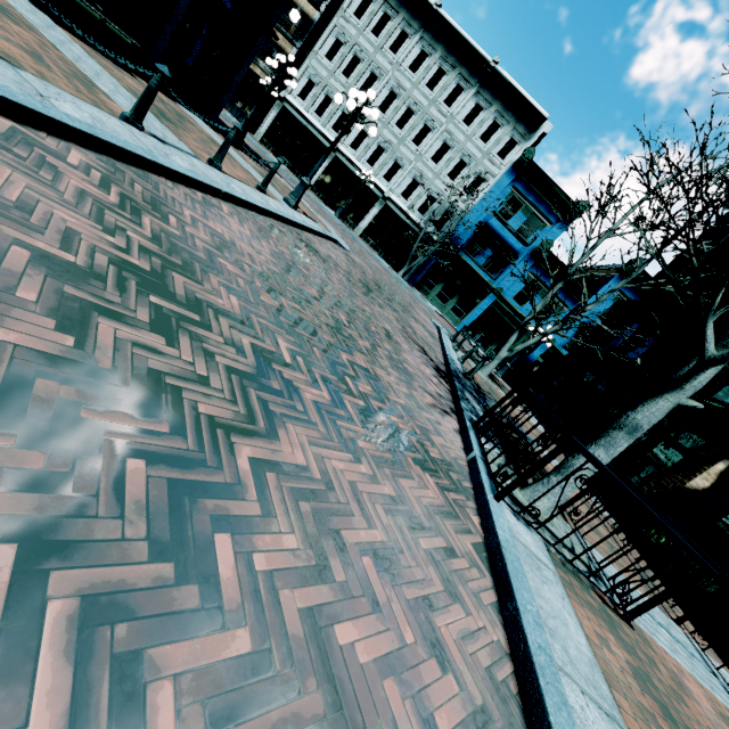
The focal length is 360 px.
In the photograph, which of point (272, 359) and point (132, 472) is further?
point (272, 359)

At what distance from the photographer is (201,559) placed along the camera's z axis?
1385mm

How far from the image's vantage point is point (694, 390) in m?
4.18

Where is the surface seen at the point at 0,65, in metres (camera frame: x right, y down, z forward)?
(-3.18, -2.61, 3.19)

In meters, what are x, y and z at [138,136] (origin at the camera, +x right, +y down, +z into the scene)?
(-2.88, -2.91, 4.64)

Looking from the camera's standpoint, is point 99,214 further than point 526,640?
Yes

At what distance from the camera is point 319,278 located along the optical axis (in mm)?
6730

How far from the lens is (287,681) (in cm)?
128

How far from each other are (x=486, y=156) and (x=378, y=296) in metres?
20.1

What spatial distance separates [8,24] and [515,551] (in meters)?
8.14

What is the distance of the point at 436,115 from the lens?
24656 millimetres

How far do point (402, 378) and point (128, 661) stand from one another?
4738mm

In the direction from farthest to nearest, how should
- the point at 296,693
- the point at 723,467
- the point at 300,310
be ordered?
the point at 723,467 > the point at 300,310 > the point at 296,693

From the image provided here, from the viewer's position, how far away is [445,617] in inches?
83.9

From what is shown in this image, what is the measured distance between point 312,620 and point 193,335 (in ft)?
6.02

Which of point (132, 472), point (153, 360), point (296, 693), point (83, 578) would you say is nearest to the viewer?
point (83, 578)

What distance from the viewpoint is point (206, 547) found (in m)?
1.44

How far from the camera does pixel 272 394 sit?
2.62 metres

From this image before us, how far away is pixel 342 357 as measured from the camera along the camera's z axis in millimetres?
4309

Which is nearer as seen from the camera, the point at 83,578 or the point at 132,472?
the point at 83,578

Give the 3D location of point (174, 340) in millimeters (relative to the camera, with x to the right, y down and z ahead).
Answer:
(-1187, -153, 2281)

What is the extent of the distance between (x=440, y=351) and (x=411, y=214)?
18.0 m

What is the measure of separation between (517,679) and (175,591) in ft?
6.91
